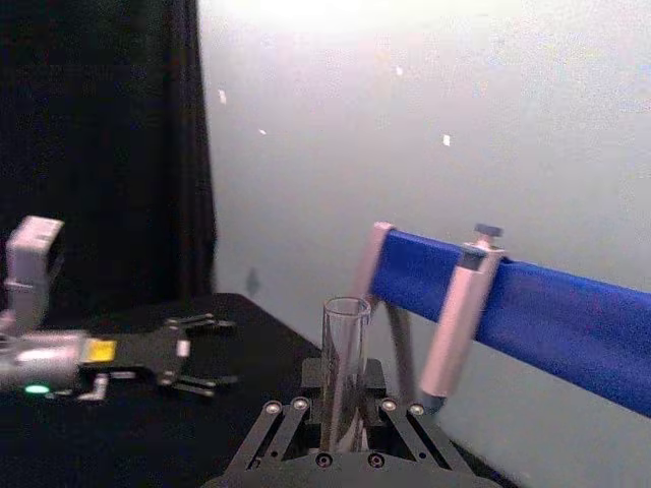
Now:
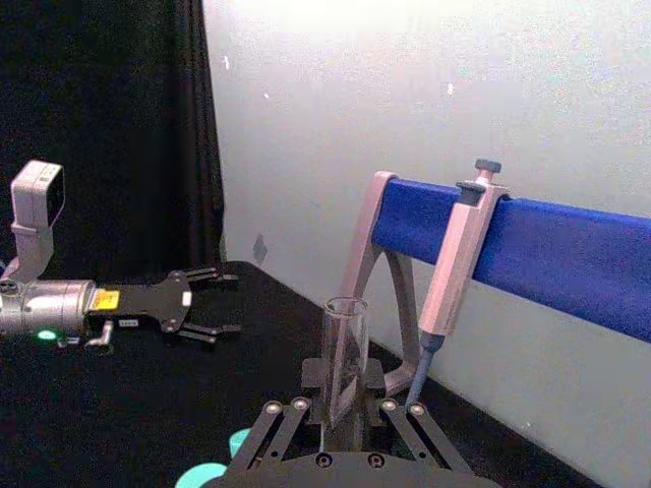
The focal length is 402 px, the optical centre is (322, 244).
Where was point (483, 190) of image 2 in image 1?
[484, 255]
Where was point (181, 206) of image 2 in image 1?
[174, 237]
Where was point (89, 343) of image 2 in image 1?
[81, 397]
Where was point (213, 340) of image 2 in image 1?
[210, 392]
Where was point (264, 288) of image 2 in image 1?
[258, 323]
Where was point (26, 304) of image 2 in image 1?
[18, 358]
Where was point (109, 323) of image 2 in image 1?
[103, 376]
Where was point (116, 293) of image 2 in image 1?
[111, 343]
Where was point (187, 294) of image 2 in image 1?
[183, 343]
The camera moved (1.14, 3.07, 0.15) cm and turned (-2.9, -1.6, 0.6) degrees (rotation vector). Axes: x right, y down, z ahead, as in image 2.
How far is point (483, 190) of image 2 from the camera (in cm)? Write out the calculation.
Match in image 1: (484, 255)
Lens distortion: small
Corrected for the turn = (484, 255) rotated by (2.9, 1.6, -0.6) degrees = (497, 233)
Parallax in y = 233 − 190 = 43 px
Pixels from centre = 233 − 244 = -11 px
Depth = (focal length × move down − pixels from centre × move ahead) / parallax = (402 × 3.07 − (-11) × 0.15) / 43 = (1234.14 − (-1.65)) / 43 = 1235.79 / 43 = 28.7 cm
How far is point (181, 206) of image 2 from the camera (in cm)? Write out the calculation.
Match in image 1: (174, 237)
Lens distortion: small
Corrected for the turn = (174, 237) rotated by (2.9, 1.6, -0.6) degrees = (186, 218)
Parallax in y = 218 − 206 = 12 px
Pixels from centre = 218 − 244 = -26 px
Depth = (focal length × move down − pixels from centre × move ahead) / parallax = (402 × 3.07 − (-26) × 0.15) / 12 = (1234.14 − (-3.9)) / 12 = 1238.04 / 12 = 103.2 cm
